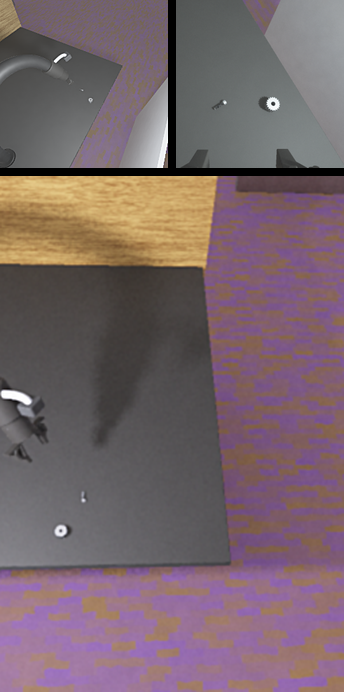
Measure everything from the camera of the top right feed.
In the approach direction, what's the distance between the fingertips and the gear @ (273,102)?

About 8.6 in.

Looking at this photo, what's the depth of the bolt @ (221,104)?

About 13.4 in.

To get my fingers lined up with the gear @ (273,102), which way and how far do I move sideways?

2.6 in to the right.

How big is the sideways gap from the hand to the bolt @ (221,104), and which way?

1.7 in to the left.

